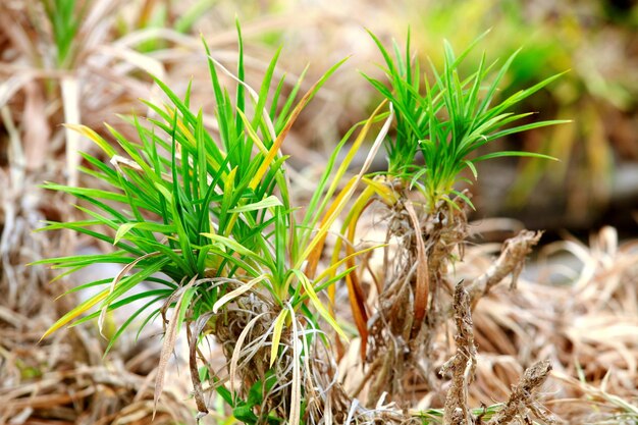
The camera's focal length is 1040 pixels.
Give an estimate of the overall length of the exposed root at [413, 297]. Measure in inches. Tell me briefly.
The overall length of the exposed root at [413, 297] works out to 7.1in.
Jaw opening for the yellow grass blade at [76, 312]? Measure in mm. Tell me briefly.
From the image, the width of the yellow grass blade at [76, 312] is estimated at 6mm.
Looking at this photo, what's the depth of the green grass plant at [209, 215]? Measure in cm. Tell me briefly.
The distance from the camera to the green grass plant at [209, 215] is 85.8cm.
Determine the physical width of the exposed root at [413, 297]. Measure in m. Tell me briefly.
From the image, the width of the exposed root at [413, 297] is estimated at 0.060m.
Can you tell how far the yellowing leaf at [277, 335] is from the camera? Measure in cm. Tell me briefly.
In camera coordinates, the yellowing leaf at [277, 335] has a depth of 81.1cm.
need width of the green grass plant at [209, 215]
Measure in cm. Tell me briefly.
Width-wise, the green grass plant at [209, 215] comes in at 32.7cm.
